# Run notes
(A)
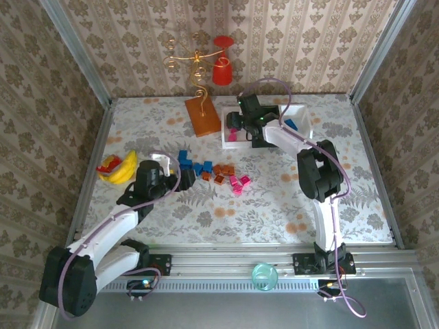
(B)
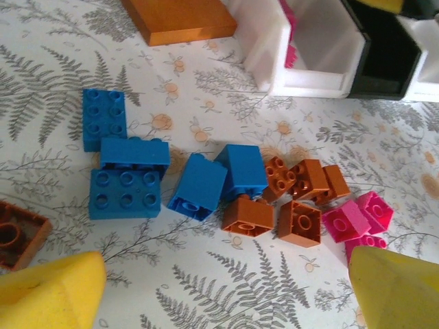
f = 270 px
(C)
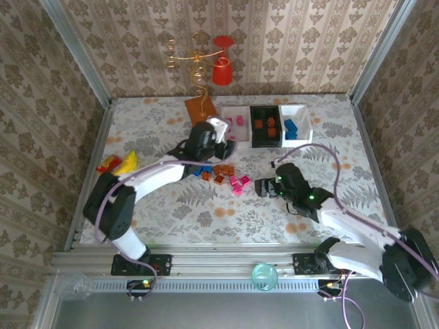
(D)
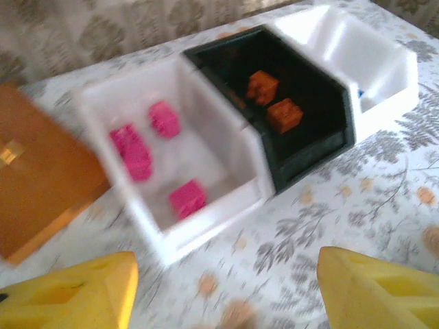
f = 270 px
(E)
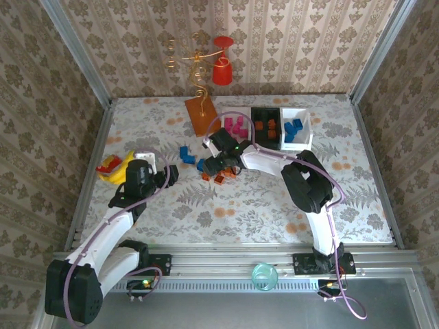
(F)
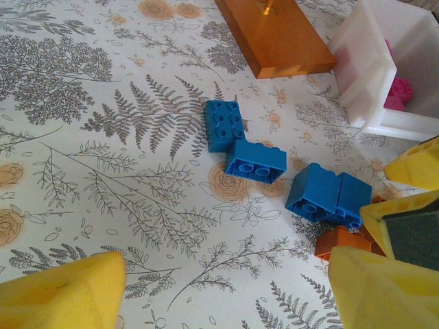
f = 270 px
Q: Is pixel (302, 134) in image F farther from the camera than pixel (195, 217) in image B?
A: yes
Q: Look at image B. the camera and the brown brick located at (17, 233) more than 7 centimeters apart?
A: yes
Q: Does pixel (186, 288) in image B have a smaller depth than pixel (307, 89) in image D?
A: yes
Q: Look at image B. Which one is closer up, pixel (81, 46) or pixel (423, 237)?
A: pixel (81, 46)
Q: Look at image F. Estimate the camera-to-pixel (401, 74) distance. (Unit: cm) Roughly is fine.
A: roughly 38 centimeters
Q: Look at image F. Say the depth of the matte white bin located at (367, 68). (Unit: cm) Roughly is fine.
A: roughly 30 centimeters
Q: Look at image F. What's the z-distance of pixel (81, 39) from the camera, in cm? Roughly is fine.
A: roughly 27 centimeters
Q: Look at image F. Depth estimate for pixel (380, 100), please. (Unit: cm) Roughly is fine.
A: roughly 28 centimeters
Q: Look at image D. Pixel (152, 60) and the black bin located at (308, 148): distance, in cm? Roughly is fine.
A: roughly 28 centimeters
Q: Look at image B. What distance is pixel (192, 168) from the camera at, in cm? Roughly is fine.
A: roughly 20 centimeters
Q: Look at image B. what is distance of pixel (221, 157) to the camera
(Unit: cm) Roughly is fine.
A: roughly 23 centimeters
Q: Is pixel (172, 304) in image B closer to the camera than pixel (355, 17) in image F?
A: yes
